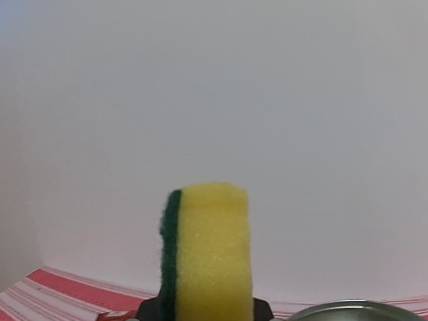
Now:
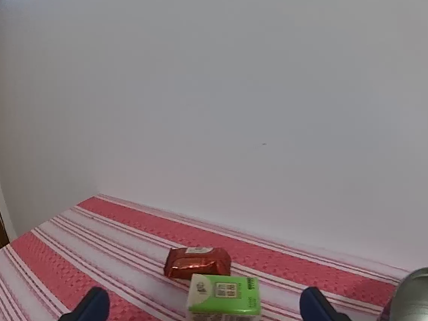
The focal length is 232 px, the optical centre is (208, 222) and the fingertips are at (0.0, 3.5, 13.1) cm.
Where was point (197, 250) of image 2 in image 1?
[116, 313]
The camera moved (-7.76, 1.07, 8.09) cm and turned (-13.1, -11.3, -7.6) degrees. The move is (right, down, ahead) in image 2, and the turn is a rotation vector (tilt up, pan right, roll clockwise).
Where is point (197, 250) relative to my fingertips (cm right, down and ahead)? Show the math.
Match in image 1: (116, 313)
Lens distortion: too large to triangulate
Depth by eye: about 30.8 cm
Right of the camera = (x - centre x) * depth / focal length = (197 - 208) * 30.8 / 232 = -1.5 cm
Down from the camera = (y - centre y) * depth / focal length = (250 - 222) * 30.8 / 232 = 3.7 cm
Offset = (right, down, depth) - fingertips = (-1.5, 3.7, 30.8) - (0.0, 3.5, 13.1) = (-1.5, 0.2, 17.7) cm
Between the fingers? no
